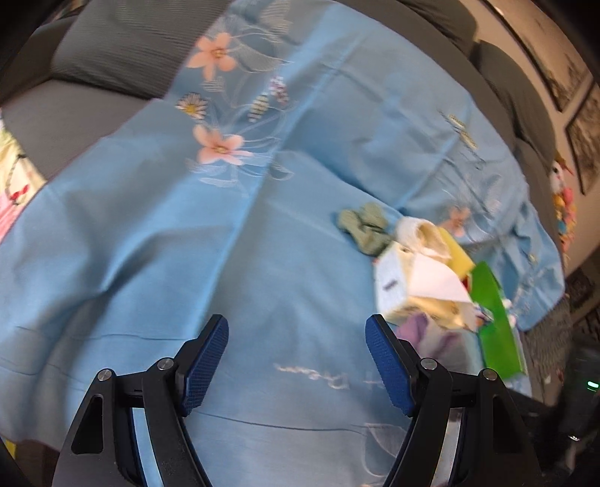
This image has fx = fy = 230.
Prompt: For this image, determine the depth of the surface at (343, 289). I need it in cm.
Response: Around 24.4 centimeters.

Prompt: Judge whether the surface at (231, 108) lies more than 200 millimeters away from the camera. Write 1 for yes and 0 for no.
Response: 1

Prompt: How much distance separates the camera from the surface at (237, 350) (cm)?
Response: Around 15.3 centimeters.

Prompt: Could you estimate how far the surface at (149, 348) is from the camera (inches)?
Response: Around 4.8 inches.

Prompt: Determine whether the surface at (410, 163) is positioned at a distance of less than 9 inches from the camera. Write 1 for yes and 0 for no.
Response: 0

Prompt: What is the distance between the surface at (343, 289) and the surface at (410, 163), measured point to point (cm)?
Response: Around 29.4 centimeters.

